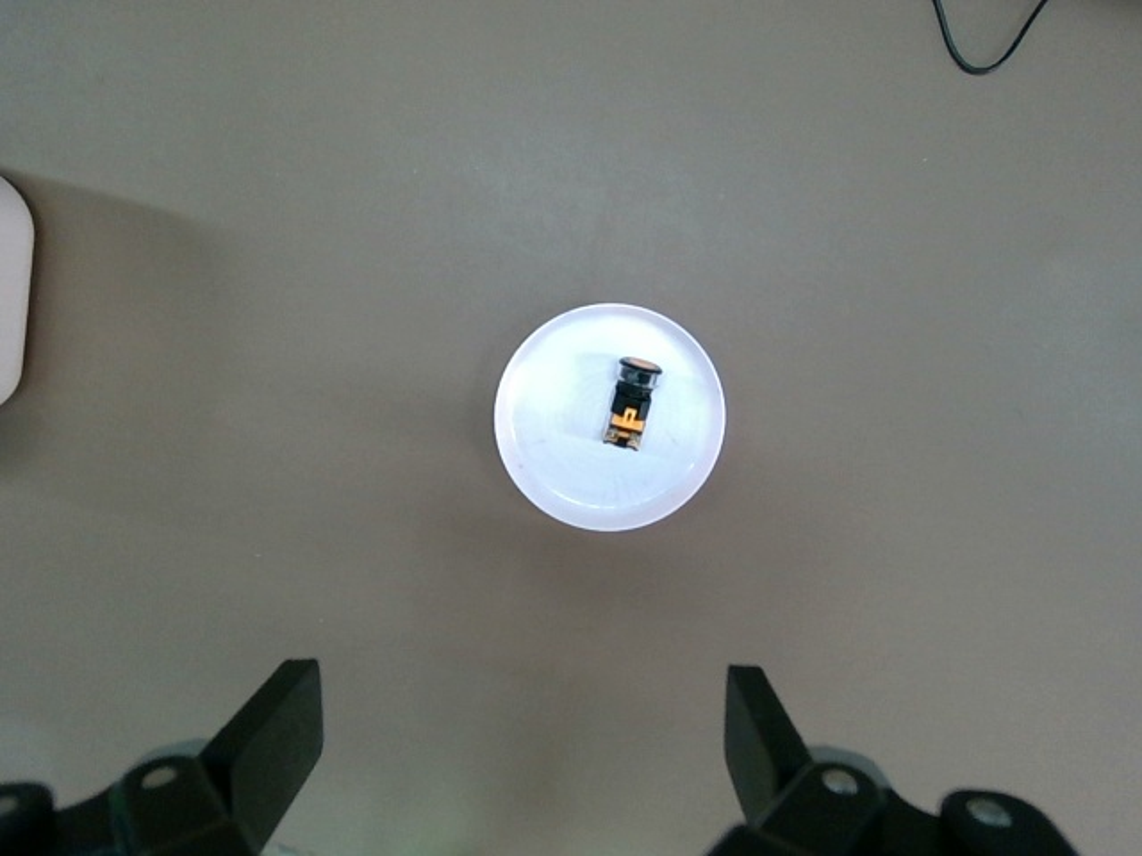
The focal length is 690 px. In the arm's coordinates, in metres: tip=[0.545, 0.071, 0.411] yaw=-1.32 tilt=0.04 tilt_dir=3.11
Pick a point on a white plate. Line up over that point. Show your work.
White plate: pixel (589, 482)
Going straight down, the gripper lands at: (563, 425)
Error right in the picture ≈ 0.021 m
Error up in the picture ≈ -0.049 m
Picture right, in the arm's axes = (cos(yaw), sin(yaw)) = (cos(-1.32), sin(-1.32)) = (0.248, -0.969)
Picture up, in the arm's axes = (-sin(yaw), cos(yaw)) = (0.969, 0.248)
Move = error right × picture right + error up × picture up = 0.021 × (0.248, -0.969) + (-0.049) × (0.969, 0.248) = (-0.042, -0.033) m
Target = tip + move = (0.545, 0.071) + (-0.042, -0.033) = (0.503, 0.038) m
Length of the move = √((-0.042)² + (-0.033)²) = 0.053 m
Lined up before moving (within 0.02 m)? 0.053 ≥ 0.02, so no
